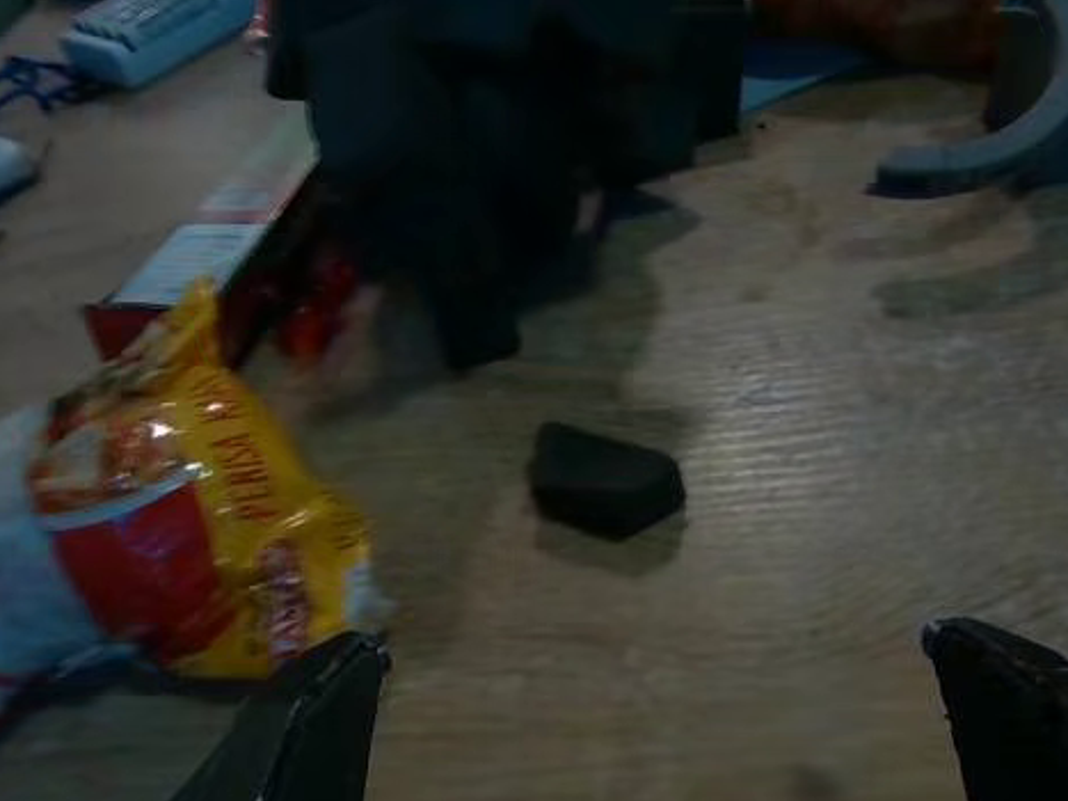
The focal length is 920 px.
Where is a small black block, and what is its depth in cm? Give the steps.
Position in the image: (609, 488)
Edge pixels: (528, 464), (678, 507)
Size in the image = √((678 - 528)² + (507 - 464)²) = 156 px
True size ≈ 3.2 cm
Depth = focal length · true size / size in the image = 920 · 3.2 / 156 = 18.9 cm
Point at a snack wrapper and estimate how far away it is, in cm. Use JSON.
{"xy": [145, 513], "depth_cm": 15.9}
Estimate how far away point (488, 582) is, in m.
0.184
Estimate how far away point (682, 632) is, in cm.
16.7
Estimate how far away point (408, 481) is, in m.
0.206
